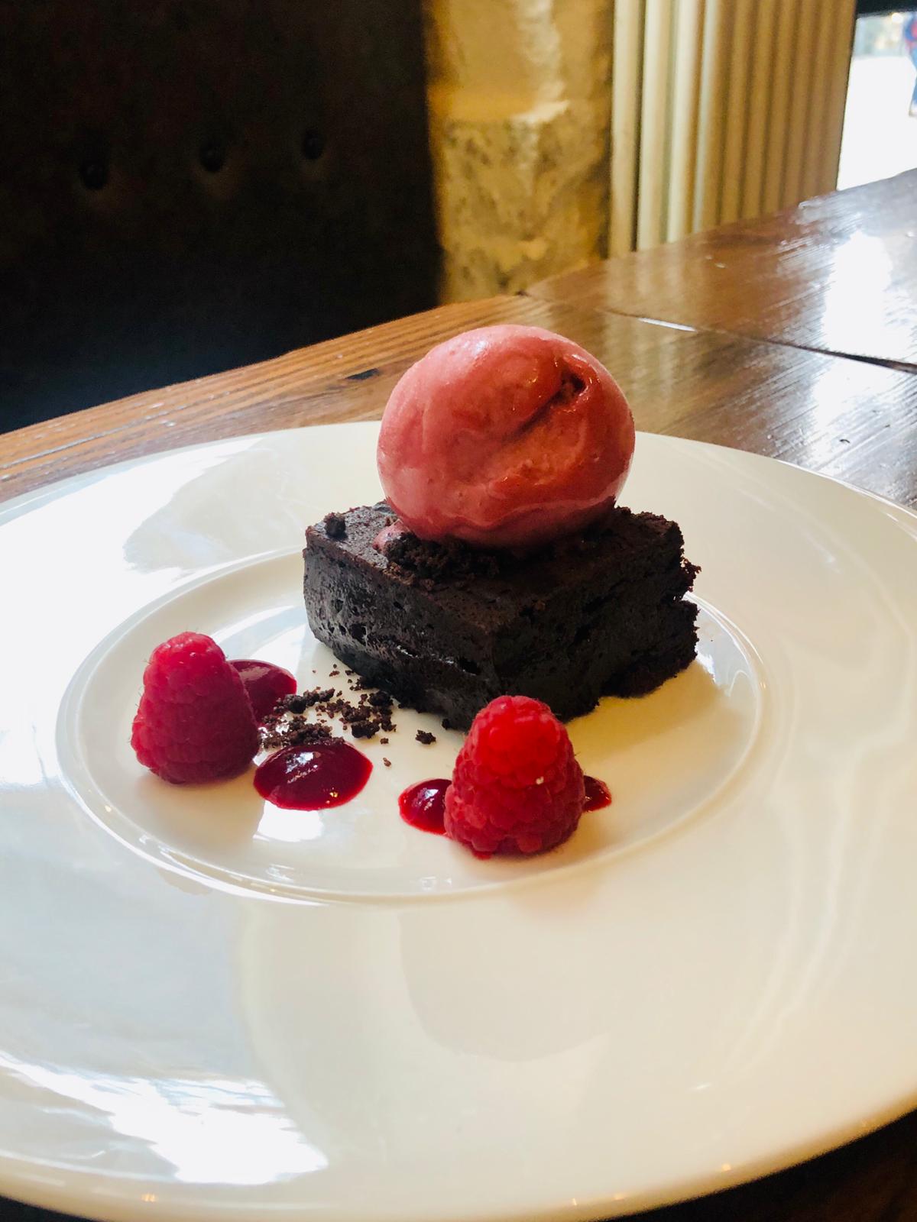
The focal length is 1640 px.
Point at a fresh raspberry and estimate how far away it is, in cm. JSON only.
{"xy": [515, 781], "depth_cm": 25.4}
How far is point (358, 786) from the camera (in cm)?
28.2
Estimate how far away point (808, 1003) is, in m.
0.216
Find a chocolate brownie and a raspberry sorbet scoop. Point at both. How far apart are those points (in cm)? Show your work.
Chocolate brownie: at (501, 614), depth: about 28.5 cm
Raspberry sorbet scoop: at (505, 439), depth: about 28.8 cm
Difference in the image plane: about 3.1 cm
Depth difference = 28.8 - 28.5 = 0.3 cm
Total distance = sqrt(difference in the image plane^2 + depth difference^2) = sqrt(3.1^2 + 0.3^2) = 3.1 cm
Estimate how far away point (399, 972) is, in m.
0.228
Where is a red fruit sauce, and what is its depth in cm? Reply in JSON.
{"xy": [313, 775], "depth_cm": 28.3}
